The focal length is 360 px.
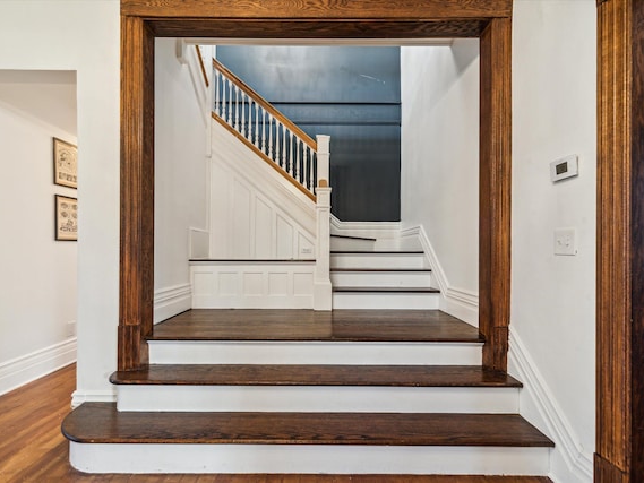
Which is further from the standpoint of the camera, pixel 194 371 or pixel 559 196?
pixel 194 371

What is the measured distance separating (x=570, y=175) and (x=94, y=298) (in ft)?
7.96

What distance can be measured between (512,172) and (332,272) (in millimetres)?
1736

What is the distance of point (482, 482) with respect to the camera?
155 centimetres

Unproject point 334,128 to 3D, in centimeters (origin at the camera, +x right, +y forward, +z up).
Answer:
(17, 494, 157)

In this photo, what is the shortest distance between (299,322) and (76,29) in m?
2.16

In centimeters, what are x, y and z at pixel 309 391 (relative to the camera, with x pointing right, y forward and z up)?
(-6, 178, -75)

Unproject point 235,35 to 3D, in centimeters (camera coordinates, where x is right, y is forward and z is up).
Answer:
(-52, 214, 124)

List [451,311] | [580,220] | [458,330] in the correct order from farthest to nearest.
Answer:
[451,311] > [458,330] > [580,220]

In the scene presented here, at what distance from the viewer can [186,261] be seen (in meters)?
2.94

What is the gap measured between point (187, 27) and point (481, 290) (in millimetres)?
2281

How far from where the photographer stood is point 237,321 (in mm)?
2454

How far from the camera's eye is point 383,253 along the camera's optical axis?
3.48 m

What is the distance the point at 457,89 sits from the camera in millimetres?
2663

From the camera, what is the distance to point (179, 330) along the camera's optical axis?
85.1 inches

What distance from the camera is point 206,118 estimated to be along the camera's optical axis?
144 inches

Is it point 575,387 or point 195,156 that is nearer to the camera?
point 575,387

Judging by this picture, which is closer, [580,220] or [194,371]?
[580,220]

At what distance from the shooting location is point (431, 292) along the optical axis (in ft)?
9.69

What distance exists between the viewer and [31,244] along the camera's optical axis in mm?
2763

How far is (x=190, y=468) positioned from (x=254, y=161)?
2833 mm

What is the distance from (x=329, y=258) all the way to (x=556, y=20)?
2.21m

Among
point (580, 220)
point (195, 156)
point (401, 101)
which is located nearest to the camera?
point (580, 220)
